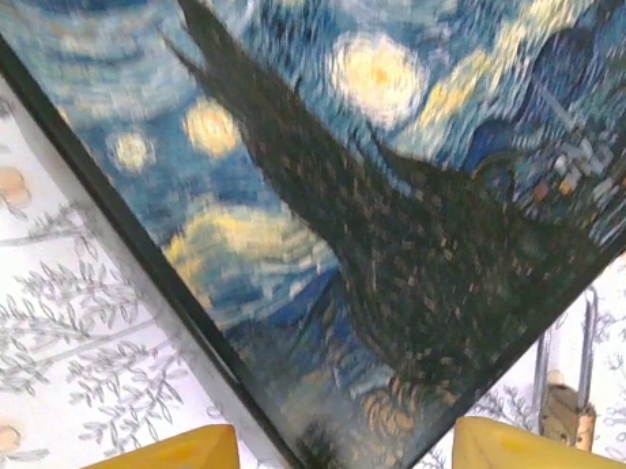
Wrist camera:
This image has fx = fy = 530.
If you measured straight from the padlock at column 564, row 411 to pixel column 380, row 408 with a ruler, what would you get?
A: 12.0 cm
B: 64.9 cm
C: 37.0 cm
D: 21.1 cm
A
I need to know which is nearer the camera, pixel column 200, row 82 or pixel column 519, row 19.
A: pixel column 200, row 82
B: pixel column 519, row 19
A
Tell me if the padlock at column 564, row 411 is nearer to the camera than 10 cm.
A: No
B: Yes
A
